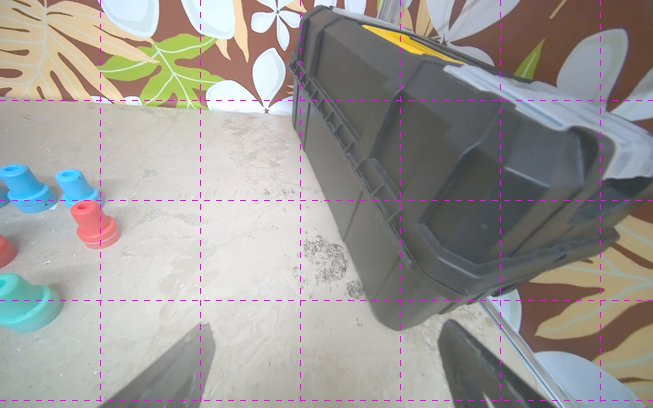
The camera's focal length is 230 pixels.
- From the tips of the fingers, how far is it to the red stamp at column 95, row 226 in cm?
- Roughly 22.5 cm.
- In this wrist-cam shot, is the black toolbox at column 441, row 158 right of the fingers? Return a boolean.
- true
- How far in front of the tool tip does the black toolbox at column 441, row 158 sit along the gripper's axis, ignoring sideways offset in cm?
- Estimated 6.2 cm.
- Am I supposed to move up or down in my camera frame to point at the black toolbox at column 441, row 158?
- Head up to aim at the black toolbox at column 441, row 158.
